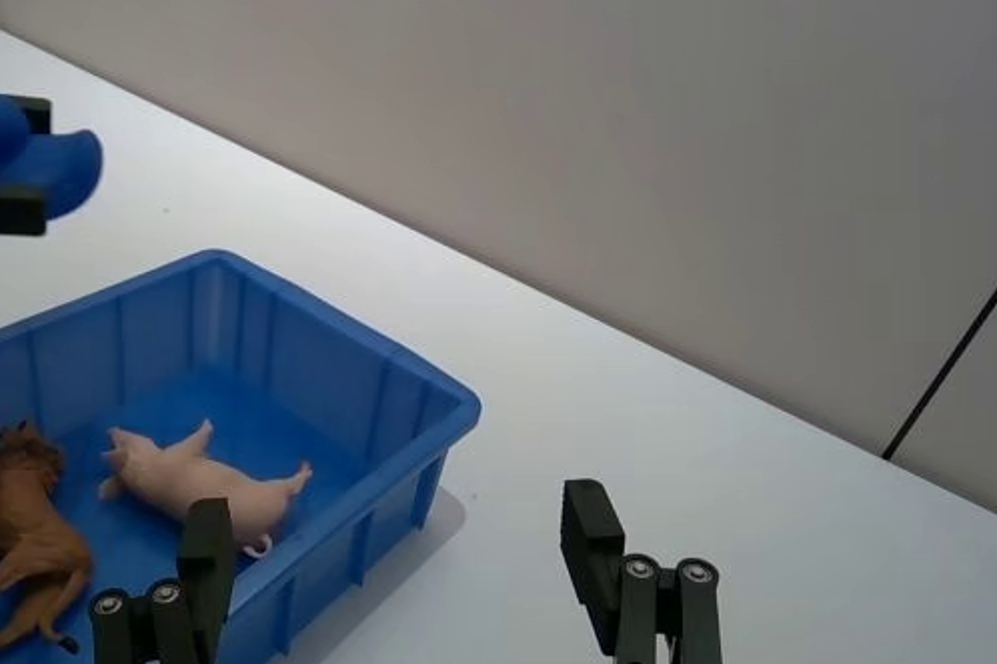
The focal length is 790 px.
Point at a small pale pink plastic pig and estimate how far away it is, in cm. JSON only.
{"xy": [175, 475], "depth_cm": 33.5}
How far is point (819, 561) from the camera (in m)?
0.402
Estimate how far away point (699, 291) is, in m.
0.545
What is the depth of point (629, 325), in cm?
58.5
